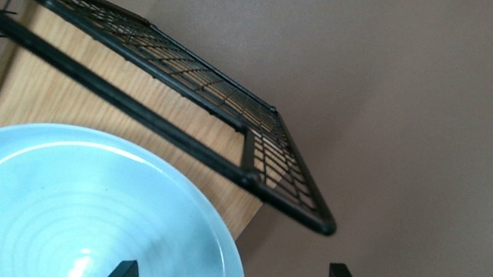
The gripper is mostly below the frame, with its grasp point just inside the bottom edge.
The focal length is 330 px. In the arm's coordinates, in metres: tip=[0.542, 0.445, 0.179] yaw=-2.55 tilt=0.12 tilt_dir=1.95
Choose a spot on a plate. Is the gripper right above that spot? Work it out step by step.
Plate: at (89, 228)
Spot straight below the gripper: (238, 259)
Gap right in the image ~ -0.082 m
Gap up in the image ~ 0.016 m
Image right, in the arm's axes = (cos(yaw), sin(yaw)) = (cos(-2.55), sin(-2.55)) = (-0.830, -0.558)
Image up, in the arm's axes = (-sin(yaw), cos(yaw)) = (0.558, -0.830)
Move = gap right * image right + gap up * image up = -0.082 * (-0.830, -0.558) + 0.016 * (0.558, -0.830) = (0.077, 0.032) m
Target = tip + move = (0.542, 0.445) + (0.077, 0.032) = (0.619, 0.477) m
Length of the move = sqrt(0.077**2 + 0.032**2) = 0.083 m
Lined up (within 0.02 m)? 0.083 >= 0.02, so no
